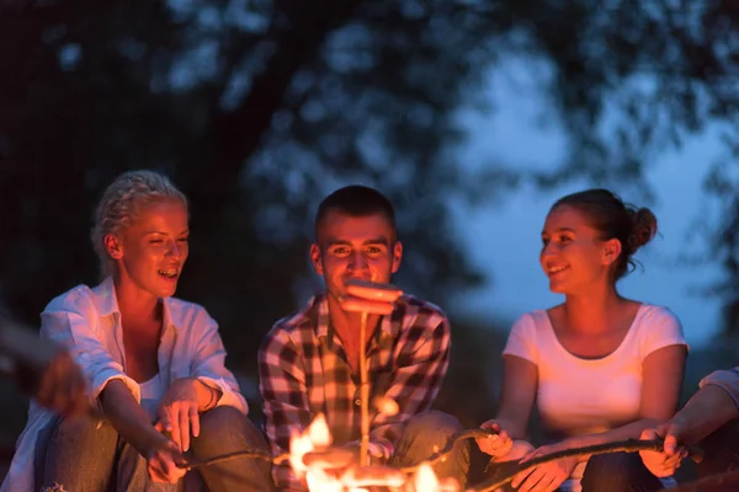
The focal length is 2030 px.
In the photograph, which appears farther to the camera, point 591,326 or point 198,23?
point 198,23

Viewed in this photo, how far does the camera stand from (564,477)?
6492 millimetres

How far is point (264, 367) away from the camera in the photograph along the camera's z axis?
745cm

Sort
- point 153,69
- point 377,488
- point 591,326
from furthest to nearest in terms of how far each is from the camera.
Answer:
point 153,69 → point 591,326 → point 377,488

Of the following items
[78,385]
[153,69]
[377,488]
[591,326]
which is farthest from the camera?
[153,69]

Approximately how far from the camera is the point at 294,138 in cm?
1359

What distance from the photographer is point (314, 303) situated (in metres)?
7.84

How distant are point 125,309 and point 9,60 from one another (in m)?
3.69

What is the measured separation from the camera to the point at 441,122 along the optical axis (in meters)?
13.1

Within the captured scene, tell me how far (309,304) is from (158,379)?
0.70 m

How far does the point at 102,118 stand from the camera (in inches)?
458

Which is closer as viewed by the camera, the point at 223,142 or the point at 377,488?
the point at 377,488

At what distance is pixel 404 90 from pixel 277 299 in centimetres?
184

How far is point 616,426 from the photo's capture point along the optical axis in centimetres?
716

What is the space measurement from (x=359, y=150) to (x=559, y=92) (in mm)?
1852

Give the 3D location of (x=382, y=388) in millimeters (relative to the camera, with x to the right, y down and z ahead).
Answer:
(48, 527, 7516)

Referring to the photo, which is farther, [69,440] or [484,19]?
[484,19]

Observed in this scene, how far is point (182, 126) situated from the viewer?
12492mm

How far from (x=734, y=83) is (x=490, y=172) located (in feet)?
9.59

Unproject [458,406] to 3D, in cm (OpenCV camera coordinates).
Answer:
(65, 118, 1483)

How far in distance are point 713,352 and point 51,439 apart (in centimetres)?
530

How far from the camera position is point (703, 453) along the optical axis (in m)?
6.00

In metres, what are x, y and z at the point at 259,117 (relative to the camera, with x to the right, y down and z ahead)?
(-0.70, -0.82, 12.91)
